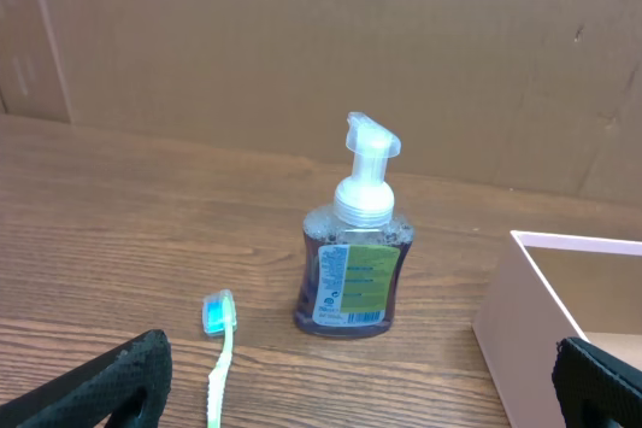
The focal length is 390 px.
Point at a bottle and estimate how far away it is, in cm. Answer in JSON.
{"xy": [358, 236], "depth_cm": 26.5}
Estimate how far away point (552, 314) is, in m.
0.23
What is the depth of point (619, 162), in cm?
61.1
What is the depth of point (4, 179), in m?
0.44
